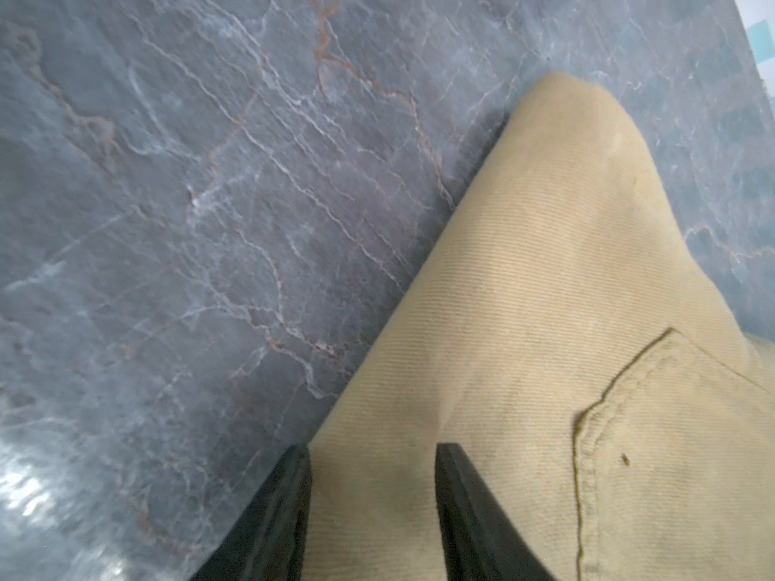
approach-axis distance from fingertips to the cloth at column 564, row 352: 3.5 cm
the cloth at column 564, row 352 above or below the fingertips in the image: above
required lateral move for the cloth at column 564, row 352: right
